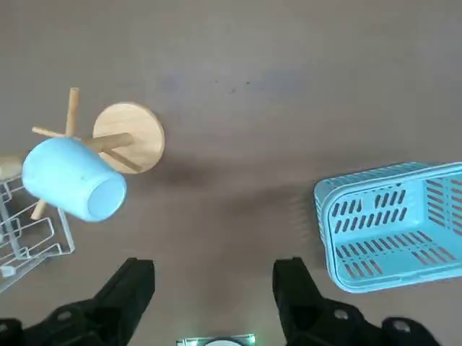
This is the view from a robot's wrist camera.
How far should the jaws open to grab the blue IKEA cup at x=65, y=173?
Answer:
Approximately 2.6 inches
